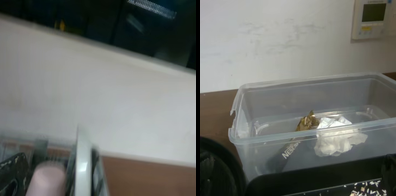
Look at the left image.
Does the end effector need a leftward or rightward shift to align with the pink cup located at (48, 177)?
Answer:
Hmm, left.
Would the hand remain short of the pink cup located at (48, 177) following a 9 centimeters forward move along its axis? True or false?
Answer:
true
